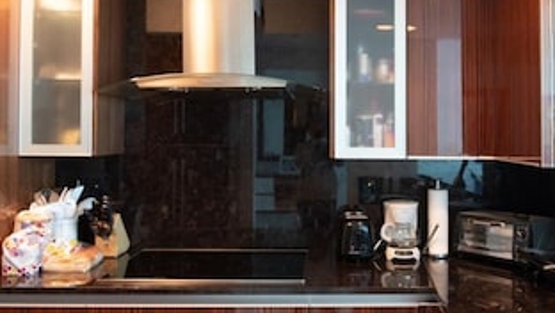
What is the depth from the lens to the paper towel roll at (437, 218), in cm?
218.6
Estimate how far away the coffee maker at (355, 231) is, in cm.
214.8
